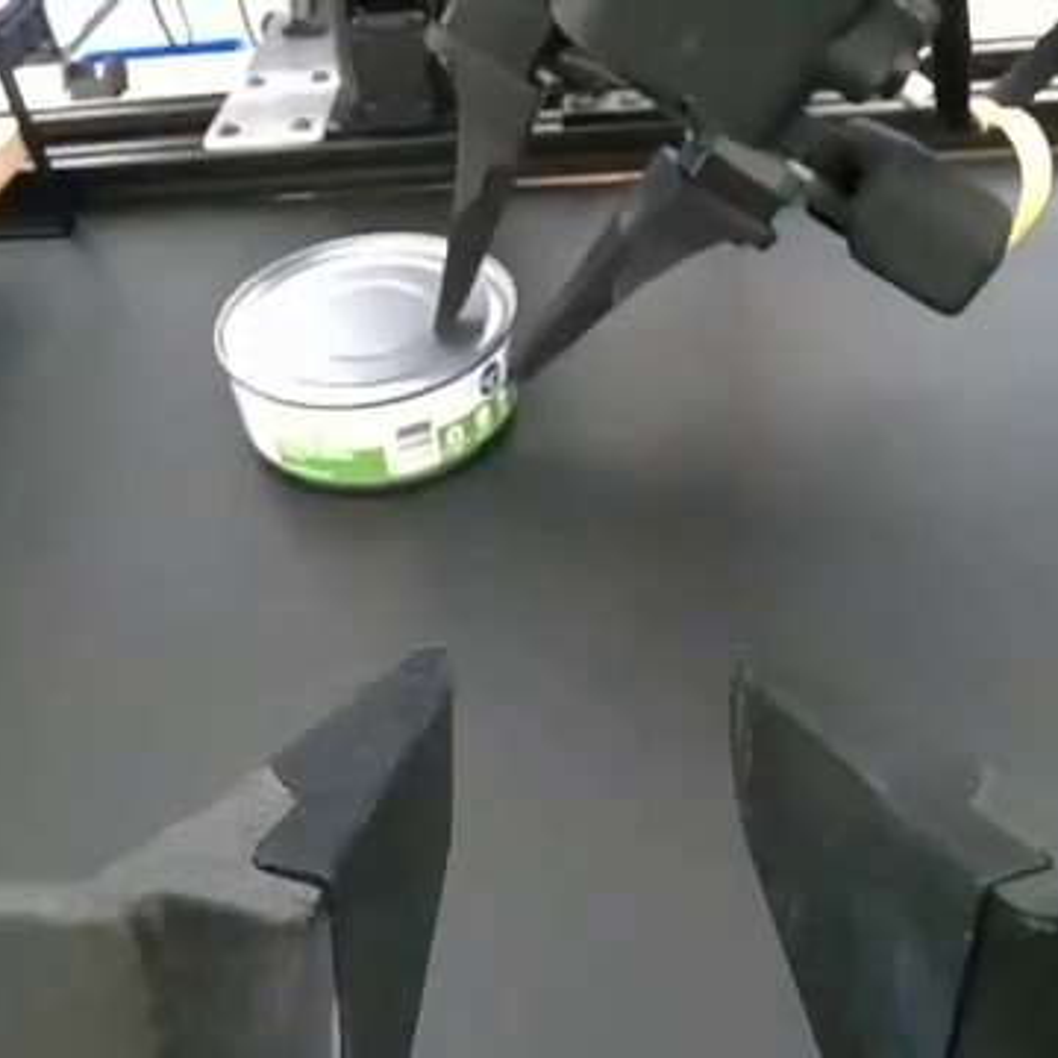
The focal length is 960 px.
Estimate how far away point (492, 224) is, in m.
0.239
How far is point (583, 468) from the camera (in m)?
0.270
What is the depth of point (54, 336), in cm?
33.8
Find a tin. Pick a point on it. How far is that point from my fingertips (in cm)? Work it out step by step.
Where the fingertips would meet: pixel (589, 703), depth ≈ 11.0 cm
Tin: pixel (371, 354), depth ≈ 25.6 cm
Forward = object depth - fingertip depth = 25.6 - 11.0 = 14.6 cm
Right of the fingertips ≈ -4.5 cm
Down from the fingertips ≈ -6.8 cm
Distance = √(forward² + right² + down²) = √(14.6² + (-4.5)² + (-6.8)²) = 16.7 cm
